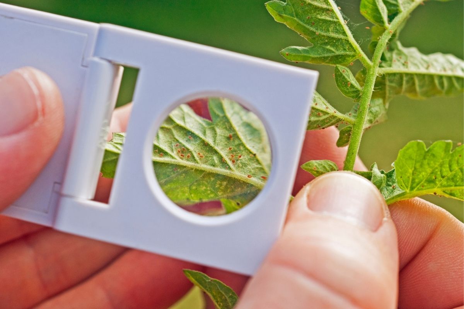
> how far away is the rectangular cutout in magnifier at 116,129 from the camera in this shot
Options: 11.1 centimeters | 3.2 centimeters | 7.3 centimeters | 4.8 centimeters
11.1 centimeters
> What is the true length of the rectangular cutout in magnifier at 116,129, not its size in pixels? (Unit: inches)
0.9 inches
